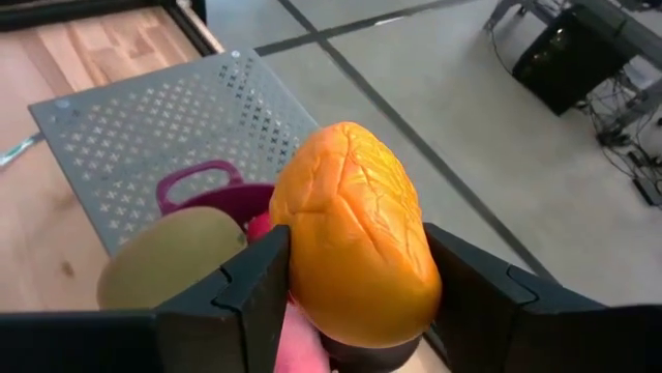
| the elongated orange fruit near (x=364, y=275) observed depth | 8.2 cm |
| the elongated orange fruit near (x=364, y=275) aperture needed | 3.9 cm |
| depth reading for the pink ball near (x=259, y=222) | 20.8 cm |
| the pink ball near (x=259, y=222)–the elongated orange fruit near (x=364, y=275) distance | 13.5 cm |
